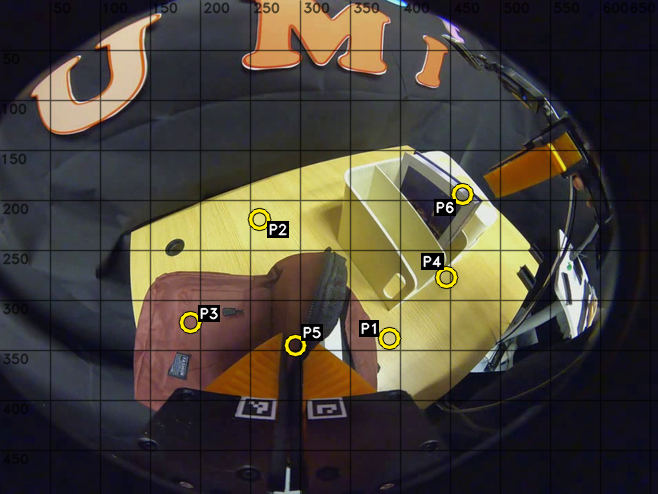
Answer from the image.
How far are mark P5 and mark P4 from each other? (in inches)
18.9 inches
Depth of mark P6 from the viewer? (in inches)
11.4 inches
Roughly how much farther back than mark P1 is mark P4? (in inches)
4.0 inches
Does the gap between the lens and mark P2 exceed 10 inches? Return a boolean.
true
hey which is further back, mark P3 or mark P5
mark P3
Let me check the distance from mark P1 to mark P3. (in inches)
14.1 inches
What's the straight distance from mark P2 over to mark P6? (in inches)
17.8 inches
